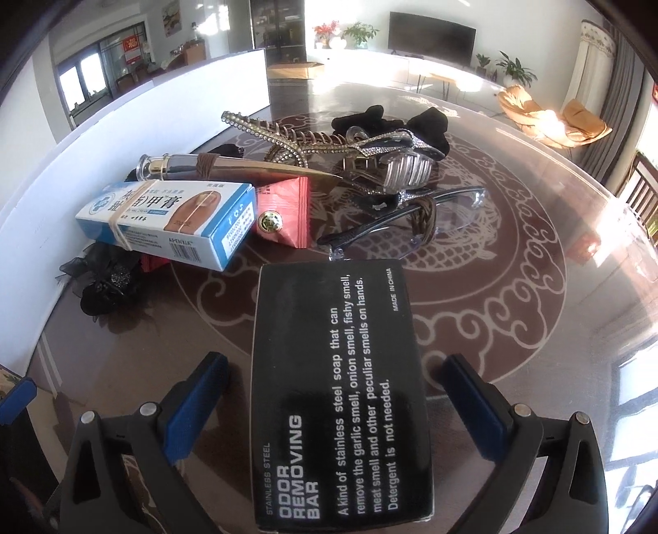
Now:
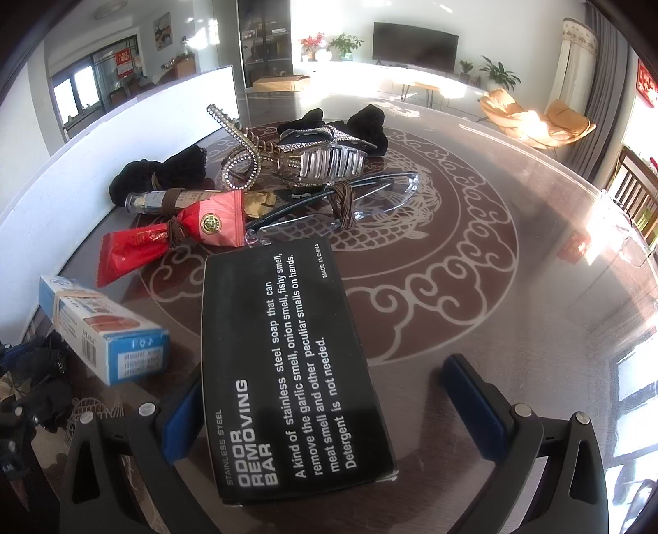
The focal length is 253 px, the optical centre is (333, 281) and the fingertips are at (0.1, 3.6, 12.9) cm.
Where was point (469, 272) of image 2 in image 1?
[532, 295]
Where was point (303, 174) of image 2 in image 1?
[385, 183]
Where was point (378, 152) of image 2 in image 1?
[438, 158]
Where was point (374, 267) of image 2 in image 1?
[456, 290]
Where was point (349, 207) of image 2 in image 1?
[433, 224]
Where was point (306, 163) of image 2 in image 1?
[390, 171]
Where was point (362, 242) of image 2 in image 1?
[440, 261]
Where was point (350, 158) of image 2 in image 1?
[421, 166]
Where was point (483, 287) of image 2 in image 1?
[543, 310]
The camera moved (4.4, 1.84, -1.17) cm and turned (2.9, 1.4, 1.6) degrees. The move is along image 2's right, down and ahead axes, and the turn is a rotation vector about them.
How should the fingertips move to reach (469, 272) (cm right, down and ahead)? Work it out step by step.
Same point in image 1: (532, 295)
Lens distortion: too large to triangulate
Depth ≈ 14.6 cm
Right of the camera ≈ 8.8 cm
Down from the camera ≈ -0.6 cm
From the fingertips = (right, down, depth) − fingertips = (8.8, -0.6, 14.6) − (0.1, 3.6, 12.9) = (8.7, -4.2, 1.7) cm
Is that point where the fingertips would close? no
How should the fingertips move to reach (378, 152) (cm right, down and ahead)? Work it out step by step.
Same point in image 1: (438, 158)
Lens distortion: too large to triangulate
Depth ≈ 21.6 cm
Right of the camera ≈ 4.4 cm
Down from the camera ≈ -12.4 cm
From the fingertips = (right, down, depth) − fingertips = (4.4, -12.4, 21.6) − (0.1, 3.6, 12.9) = (4.3, -16.0, 8.7) cm
Is that point where the fingertips would close? no
